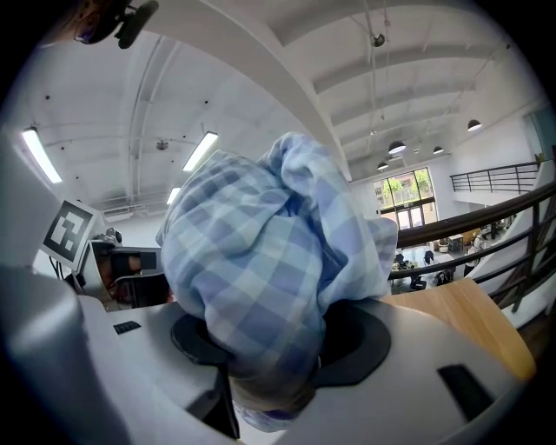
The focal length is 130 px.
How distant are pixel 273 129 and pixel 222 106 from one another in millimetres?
1547

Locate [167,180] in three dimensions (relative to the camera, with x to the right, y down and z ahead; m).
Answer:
(-3.467, -1.316, 3.210)

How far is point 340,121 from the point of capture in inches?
115.60

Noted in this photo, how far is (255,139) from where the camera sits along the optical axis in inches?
128.23

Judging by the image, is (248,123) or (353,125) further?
(353,125)

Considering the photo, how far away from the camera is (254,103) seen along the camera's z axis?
2030 millimetres

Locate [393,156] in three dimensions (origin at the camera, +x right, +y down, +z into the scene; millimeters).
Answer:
(4843, -2830, 4215)

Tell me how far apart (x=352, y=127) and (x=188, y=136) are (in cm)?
449.1

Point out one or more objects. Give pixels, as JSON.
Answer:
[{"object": "cloth", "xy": [260, 261]}]

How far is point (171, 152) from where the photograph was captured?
231.4 centimetres

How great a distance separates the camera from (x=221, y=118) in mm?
2096

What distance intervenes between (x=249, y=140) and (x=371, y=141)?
4.79 m

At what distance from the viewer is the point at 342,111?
273.2cm

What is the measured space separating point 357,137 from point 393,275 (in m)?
5.19

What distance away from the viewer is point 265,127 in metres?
2.87

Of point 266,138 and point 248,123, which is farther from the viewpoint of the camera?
point 266,138

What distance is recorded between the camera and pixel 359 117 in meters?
2.78
